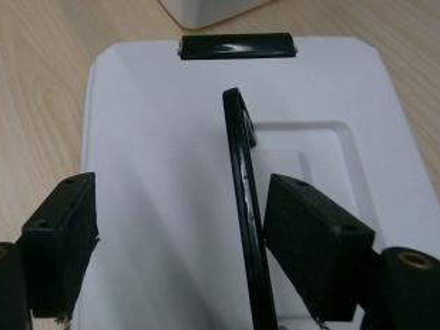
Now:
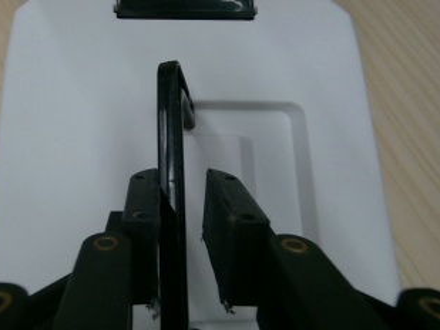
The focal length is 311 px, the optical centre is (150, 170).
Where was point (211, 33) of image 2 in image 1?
[260, 68]
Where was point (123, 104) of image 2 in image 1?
[192, 127]
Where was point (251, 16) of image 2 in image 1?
[293, 54]
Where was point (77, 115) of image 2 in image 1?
[153, 138]
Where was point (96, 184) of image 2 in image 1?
[174, 195]
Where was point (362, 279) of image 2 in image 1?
hidden
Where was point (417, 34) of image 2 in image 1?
[436, 65]
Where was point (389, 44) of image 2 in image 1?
[412, 74]
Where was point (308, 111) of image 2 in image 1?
[354, 128]
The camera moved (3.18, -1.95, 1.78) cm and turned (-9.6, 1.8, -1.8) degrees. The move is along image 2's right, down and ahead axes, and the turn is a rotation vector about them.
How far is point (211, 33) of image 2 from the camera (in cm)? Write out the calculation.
Same point in image 1: (260, 68)
Lens distortion: small
Corrected for the turn = (260, 68) rotated by (9.6, -1.8, 1.8) degrees = (261, 12)
Parallax in x = 261 - 211 = 50 px
Pixels from centre = 261 - 150 = 111 px
Depth = (focal length * move right - pixels from centre * move ahead) / parallax = (311 * 3.18 - 111 * 1.78) / 50 = (988.98 - 197.58) / 50 = 791.4 / 50 = 15.8 cm
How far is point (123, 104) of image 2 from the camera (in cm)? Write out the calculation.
Same point in image 1: (192, 127)
Lens distortion: small
Corrected for the turn = (192, 127) rotated by (9.6, -1.8, 1.8) degrees = (186, 74)
Parallax in x = 186 - 123 = 63 px
Pixels from centre = 186 - 150 = 36 px
Depth = (focal length * move right - pixels from centre * move ahead) / parallax = (311 * 3.18 - 36 * 1.78) / 63 = (988.98 - 64.08) / 63 = 924.9 / 63 = 14.7 cm
